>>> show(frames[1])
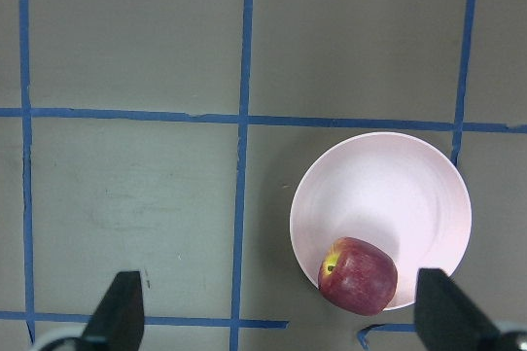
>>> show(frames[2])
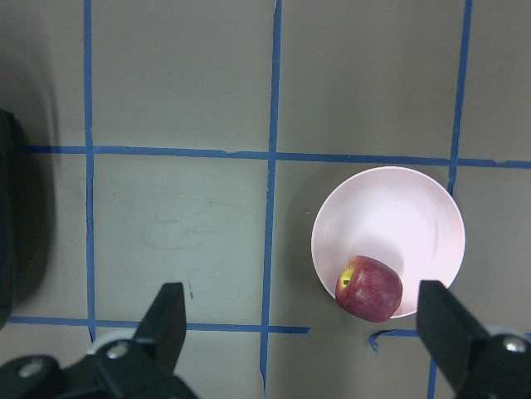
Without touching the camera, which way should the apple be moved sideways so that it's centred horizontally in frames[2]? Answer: left
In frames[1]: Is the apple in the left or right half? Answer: right
